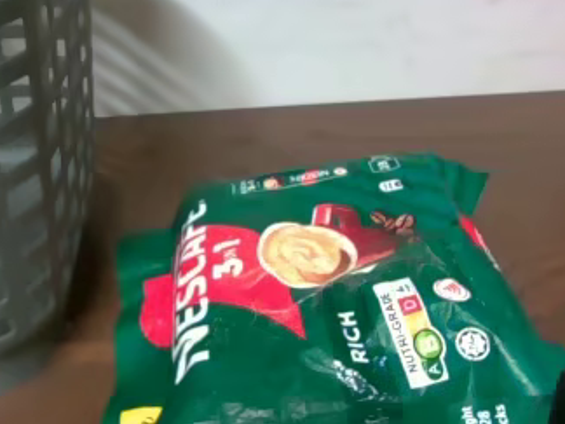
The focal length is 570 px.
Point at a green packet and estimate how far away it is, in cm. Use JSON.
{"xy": [340, 367], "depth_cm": 21.8}
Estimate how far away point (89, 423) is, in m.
0.288
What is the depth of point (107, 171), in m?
0.507
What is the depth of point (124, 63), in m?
0.585
